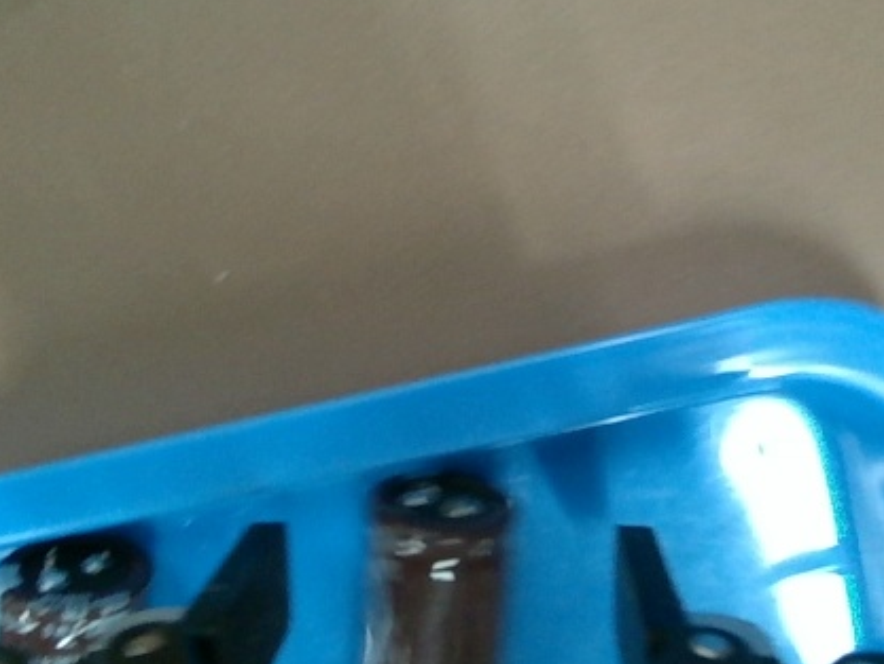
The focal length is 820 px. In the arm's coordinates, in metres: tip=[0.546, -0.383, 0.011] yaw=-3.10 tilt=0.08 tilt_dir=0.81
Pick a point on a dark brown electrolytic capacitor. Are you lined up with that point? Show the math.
Dark brown electrolytic capacitor: pixel (435, 633)
Where the gripper would land: (449, 591)
Gap right in the image ≈ -0.001 m
Gap up in the image ≈ -0.004 m
Image right, in the arm's axes = (cos(yaw), sin(yaw)) = (cos(-3.10), sin(-3.10)) = (-0.999, -0.042)
Image up, in the arm's axes = (-sin(yaw), cos(yaw)) = (0.042, -0.999)
Move = gap right * image right + gap up * image up = -0.001 * (-0.999, -0.042) + (-0.004) * (0.042, -0.999) = (0.001, 0.004) m
Goal = tip + move = (0.546, -0.383) + (0.001, 0.004) = (0.547, -0.379) m
Length of the move = sqrt(0.001^2 + 0.004^2) = 0.004 m
Lined up (within 0.02 m)? 0.004 < 0.02, so yes
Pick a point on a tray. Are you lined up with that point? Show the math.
Tray: pixel (664, 365)
Where the gripper would land: (449, 591)
Gap right in the image ≈ 0.040 m
Gap up in the image ≈ 0.050 m
Image right, in the arm's axes = (cos(yaw), sin(yaw)) = (cos(-3.10), sin(-3.10)) = (-0.999, -0.042)
Image up, in the arm's axes = (-sin(yaw), cos(yaw)) = (0.042, -0.999)
Move = gap right * image right + gap up * image up = 0.040 * (-0.999, -0.042) + 0.050 * (0.042, -0.999) = (-0.038, -0.052) m
Goal = tip + move = (0.546, -0.383) + (-0.038, -0.052) = (0.508, -0.435) m
Length of the move = sqrt((-0.038)^2 + (-0.052)^2) = 0.064 m
Lined up (within 0.02 m)? 0.064 >= 0.02, so no
